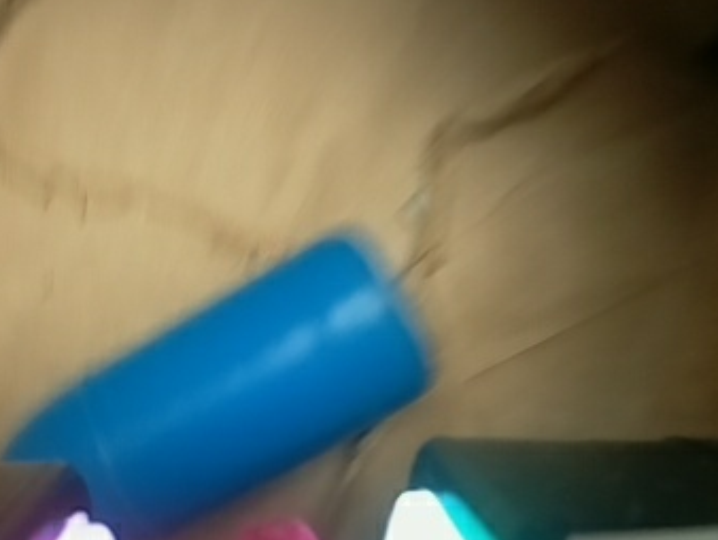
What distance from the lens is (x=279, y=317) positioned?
116 millimetres

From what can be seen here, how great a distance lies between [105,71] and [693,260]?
0.424ft

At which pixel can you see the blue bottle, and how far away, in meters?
(228,379), 0.114 meters

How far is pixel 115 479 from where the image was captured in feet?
0.367

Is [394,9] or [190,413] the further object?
[394,9]

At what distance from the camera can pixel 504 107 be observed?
0.505 ft

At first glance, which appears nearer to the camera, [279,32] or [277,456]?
[277,456]

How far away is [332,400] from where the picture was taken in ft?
0.391

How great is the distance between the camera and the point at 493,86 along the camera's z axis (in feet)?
0.504

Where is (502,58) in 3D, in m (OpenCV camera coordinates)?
(0.030, -0.045, 0.154)

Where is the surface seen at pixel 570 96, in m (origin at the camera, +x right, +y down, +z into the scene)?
(0.045, -0.036, 0.156)

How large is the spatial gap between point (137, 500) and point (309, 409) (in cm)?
3.3

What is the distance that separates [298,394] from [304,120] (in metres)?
0.061

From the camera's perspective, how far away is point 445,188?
15.2cm

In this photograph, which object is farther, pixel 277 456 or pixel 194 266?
pixel 194 266

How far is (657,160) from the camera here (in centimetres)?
15.7

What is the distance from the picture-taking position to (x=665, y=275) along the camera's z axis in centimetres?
15.7

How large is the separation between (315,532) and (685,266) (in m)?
0.094
